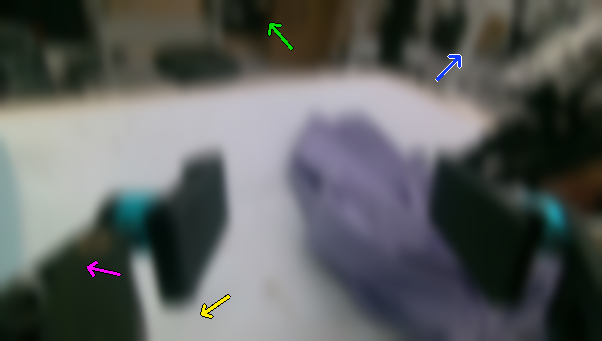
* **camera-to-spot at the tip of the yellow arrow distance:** 7.0 inches.
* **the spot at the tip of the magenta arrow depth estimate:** 2.2 inches.
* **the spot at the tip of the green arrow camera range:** 97.5 inches.
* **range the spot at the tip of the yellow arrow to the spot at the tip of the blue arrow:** 94.9 inches.
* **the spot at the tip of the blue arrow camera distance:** 83.1 inches.
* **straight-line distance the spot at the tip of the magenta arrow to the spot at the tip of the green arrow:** 106.5 inches.
